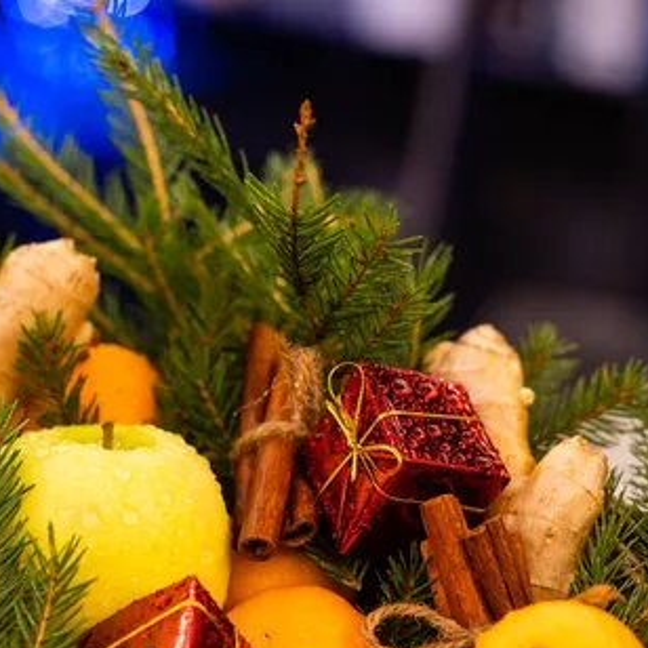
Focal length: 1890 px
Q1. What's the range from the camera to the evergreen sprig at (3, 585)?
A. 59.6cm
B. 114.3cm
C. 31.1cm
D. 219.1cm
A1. A

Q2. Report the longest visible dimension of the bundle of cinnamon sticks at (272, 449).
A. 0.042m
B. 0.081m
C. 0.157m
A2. B

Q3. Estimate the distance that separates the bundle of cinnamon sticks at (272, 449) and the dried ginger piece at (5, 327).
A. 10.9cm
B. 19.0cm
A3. A

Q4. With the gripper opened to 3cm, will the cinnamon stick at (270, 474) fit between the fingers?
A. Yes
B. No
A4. A

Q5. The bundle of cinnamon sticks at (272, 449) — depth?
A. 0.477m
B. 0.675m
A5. B

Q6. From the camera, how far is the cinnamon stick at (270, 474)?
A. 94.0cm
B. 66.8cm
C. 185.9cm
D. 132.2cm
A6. B

